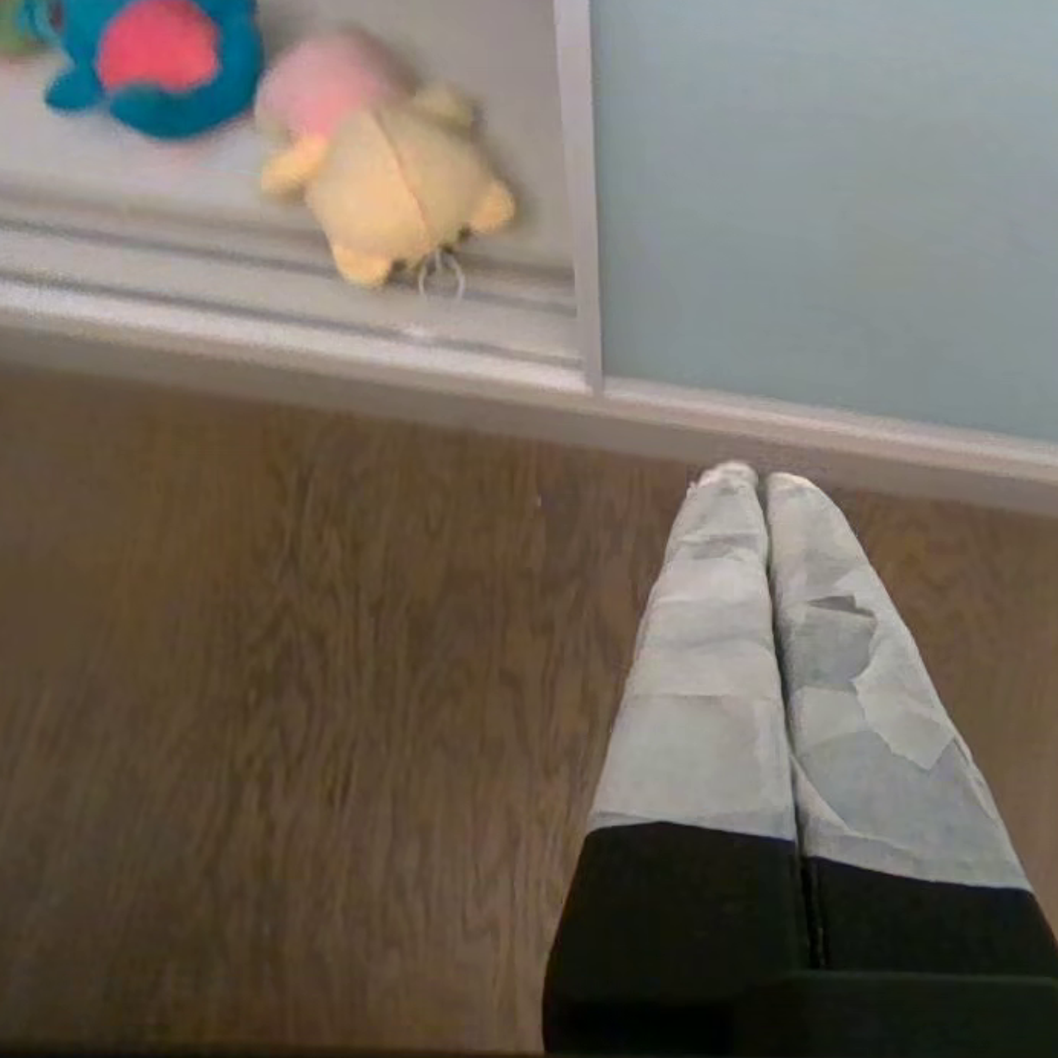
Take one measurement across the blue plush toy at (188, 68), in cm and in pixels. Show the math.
True size ≈ 12.9 cm
Endpoints: (68, 68), (262, 68)
Size in the image = 262 - 68 = 194 px
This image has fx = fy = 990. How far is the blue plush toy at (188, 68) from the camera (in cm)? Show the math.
Depth = focal length × true size / size in the image = 990 × 12.9 / 194 = 65.8 cm
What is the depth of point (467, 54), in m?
0.74
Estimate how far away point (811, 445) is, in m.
0.70
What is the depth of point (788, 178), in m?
0.45
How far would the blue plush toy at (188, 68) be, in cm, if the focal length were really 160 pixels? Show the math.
Depth = focal length × true size / size in the image = 160 × 12.9 / 194 = 10.6 cm
